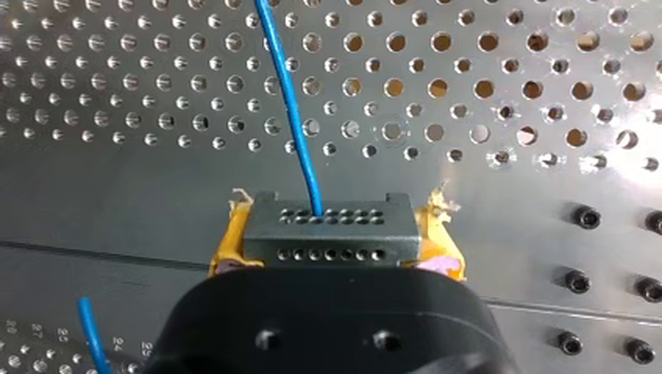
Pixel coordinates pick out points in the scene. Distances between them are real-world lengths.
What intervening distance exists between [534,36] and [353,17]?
0.264ft

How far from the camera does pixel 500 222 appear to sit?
0.220 m

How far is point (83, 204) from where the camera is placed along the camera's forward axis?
273mm

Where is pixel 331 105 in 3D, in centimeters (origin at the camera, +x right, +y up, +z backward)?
(0.1, 4.3, -23.1)

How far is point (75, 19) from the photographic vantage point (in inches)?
9.89

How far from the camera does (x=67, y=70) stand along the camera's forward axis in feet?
0.847

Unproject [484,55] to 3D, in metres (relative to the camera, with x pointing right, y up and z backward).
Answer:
(0.069, 0.061, -0.209)

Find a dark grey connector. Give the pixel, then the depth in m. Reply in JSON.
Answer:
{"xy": [328, 223], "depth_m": 0.118}

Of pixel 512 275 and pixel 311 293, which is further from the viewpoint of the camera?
pixel 512 275

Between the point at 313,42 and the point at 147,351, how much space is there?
20.3cm

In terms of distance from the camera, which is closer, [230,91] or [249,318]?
[249,318]

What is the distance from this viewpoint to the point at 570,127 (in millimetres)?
206

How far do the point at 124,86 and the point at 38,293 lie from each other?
146 mm

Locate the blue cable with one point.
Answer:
[292,117]

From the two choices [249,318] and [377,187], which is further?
[377,187]

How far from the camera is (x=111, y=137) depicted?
0.852 feet

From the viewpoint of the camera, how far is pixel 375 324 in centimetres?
7.6

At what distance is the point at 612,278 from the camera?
0.700 ft

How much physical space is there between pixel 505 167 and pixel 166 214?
179 mm
